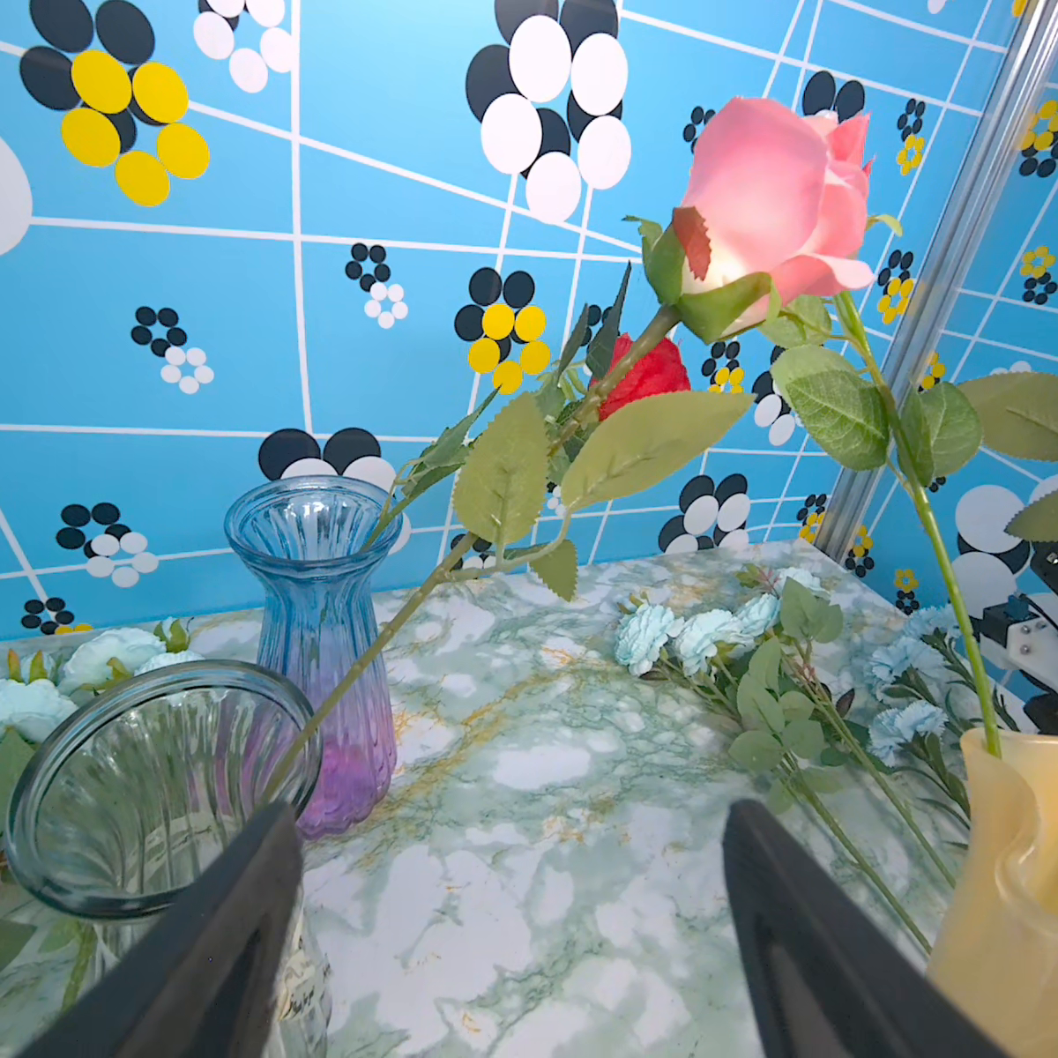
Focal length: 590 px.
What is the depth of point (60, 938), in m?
0.348
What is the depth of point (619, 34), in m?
0.499
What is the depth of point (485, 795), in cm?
46.6
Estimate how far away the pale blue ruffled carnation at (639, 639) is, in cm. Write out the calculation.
Real span: about 7.1 cm
Edge pixels: (622, 665), (663, 606)
Span in the image = sqrt((663 - 622)^2 + (665 - 606)^2) = 72 px
Depth = focal length * real span / span in the image = 590 * 7.1 / 72 = 58.2 cm
